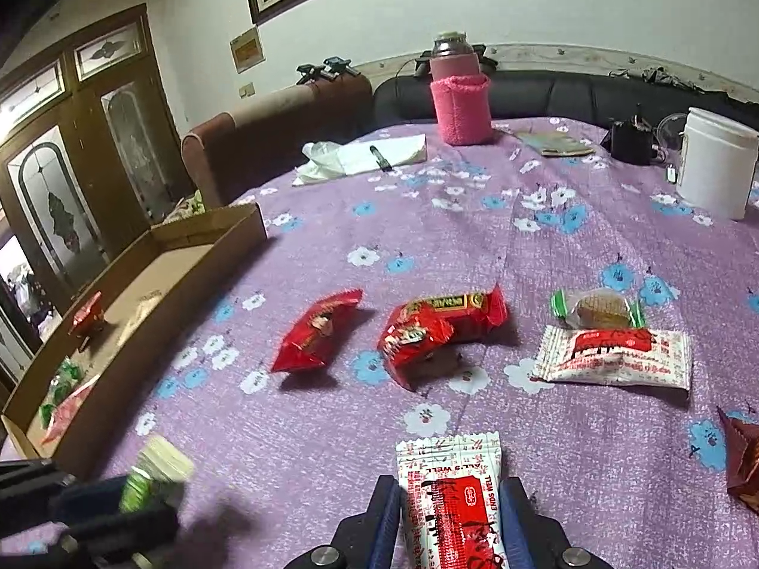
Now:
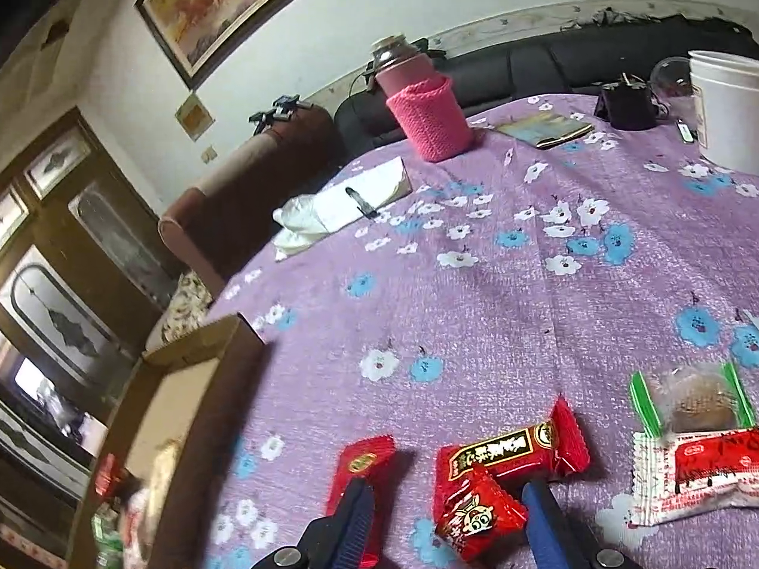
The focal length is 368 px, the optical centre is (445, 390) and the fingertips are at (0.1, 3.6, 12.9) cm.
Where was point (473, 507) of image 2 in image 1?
[412, 327]
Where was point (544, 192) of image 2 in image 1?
[531, 181]
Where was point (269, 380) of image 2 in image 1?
[263, 260]
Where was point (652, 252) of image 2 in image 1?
[597, 225]
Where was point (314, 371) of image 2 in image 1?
[306, 257]
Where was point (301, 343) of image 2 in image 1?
[299, 240]
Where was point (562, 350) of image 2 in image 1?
[507, 269]
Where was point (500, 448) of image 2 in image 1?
[442, 302]
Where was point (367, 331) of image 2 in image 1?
[359, 237]
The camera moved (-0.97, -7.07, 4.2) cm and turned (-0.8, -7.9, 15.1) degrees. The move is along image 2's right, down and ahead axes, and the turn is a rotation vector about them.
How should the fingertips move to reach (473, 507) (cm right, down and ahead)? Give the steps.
Same point in image 1: (412, 327)
Lens distortion: small
With the camera's turn undone = (412, 327) rotated by (0.8, 7.9, -15.1) degrees = (446, 326)
Disparity in y = 326 - 507 = -181 px
Pixels from centre = 326 - 390 = -64 px
Depth = (focal length · move down - pixels from centre · move ahead) / disparity = (368 · (-7.07) - (-64) · 4.2) / (-181) = (-2601.76 - (-268.8)) / (-181) = -2332.96 / (-181) = 12.9 cm
Right of the camera ≈ 1.0 cm
Down from the camera ≈ 4.3 cm
From the fingertips = (right, down, depth) - fingertips = (1.0, 4.3, 12.9) - (0.1, 3.6, 12.9) = (0.9, 0.7, 0.0) cm
Is that point where the fingertips would close? yes
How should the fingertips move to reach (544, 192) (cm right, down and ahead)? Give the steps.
Same point in image 1: (531, 181)
Lens distortion: too large to triangulate
Depth ≈ 24.7 cm
Right of the camera ≈ 7.6 cm
Down from the camera ≈ -15.3 cm
From the fingertips = (right, down, depth) - fingertips = (7.6, -15.3, 24.7) - (0.1, 3.6, 12.9) = (7.5, -18.9, 11.8) cm
Is that point where the fingertips would close? no
